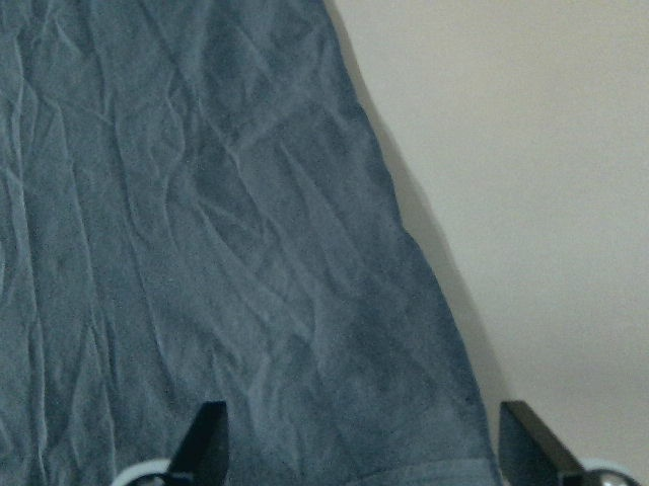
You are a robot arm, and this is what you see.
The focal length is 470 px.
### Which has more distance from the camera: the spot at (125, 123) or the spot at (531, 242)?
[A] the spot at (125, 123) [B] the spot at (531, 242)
A

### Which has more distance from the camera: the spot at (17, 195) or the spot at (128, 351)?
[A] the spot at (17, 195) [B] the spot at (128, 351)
A

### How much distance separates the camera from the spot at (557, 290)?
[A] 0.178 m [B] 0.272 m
A

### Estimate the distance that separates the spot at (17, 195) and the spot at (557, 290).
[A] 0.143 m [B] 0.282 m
B

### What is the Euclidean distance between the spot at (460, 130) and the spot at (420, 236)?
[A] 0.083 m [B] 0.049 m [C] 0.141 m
B

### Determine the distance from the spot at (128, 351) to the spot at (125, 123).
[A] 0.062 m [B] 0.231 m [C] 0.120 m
C

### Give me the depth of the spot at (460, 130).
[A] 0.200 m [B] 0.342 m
A

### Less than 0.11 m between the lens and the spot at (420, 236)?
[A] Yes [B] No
B

